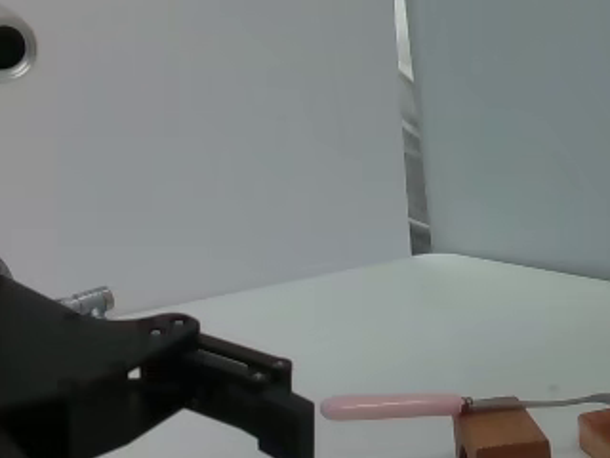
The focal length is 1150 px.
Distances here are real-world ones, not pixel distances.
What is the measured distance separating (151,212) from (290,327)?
0.175 metres

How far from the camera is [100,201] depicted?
922 mm

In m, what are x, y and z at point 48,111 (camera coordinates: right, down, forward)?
(-0.191, -0.089, 0.894)

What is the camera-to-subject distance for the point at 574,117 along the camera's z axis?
875 mm

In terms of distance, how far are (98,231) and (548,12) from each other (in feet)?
1.278

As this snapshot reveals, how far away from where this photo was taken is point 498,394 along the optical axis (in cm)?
62.5

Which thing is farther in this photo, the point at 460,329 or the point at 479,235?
the point at 479,235

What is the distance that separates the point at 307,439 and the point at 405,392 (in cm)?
27.5

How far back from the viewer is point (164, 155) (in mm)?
943

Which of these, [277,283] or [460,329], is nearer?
[460,329]

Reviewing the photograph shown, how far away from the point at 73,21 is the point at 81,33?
0.033ft

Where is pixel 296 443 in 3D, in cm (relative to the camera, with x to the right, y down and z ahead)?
(-0.2, 6.9, 37.8)

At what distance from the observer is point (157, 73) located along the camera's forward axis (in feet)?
3.053

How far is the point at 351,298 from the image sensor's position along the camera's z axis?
91.4cm

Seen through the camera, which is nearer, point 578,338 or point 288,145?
point 578,338

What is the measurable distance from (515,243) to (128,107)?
0.339m

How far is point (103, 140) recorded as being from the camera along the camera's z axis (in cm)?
91.7

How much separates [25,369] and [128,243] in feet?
1.874

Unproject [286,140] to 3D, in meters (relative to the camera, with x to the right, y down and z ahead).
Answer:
(-0.016, -0.076, 0.995)

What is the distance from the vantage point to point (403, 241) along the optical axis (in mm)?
1067

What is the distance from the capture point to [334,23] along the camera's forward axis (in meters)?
1.003
